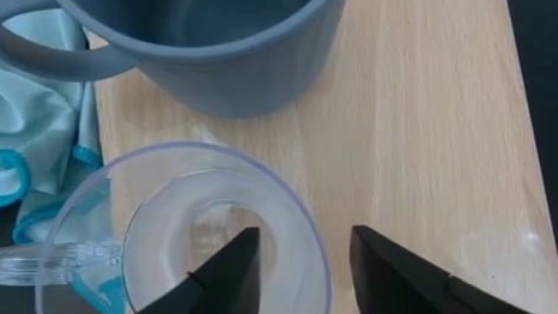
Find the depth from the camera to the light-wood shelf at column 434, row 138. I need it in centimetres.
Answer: 18.1
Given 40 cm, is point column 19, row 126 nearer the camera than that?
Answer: Yes.
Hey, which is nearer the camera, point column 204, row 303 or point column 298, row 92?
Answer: point column 204, row 303
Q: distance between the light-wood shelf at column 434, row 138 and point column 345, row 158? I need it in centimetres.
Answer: 4.2
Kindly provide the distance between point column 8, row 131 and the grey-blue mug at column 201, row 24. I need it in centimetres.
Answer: 11.8
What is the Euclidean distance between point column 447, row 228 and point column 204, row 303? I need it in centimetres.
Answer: 14.5
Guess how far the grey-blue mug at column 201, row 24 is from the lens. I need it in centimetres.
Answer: 18.1
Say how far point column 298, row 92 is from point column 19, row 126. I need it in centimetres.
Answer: 14.8
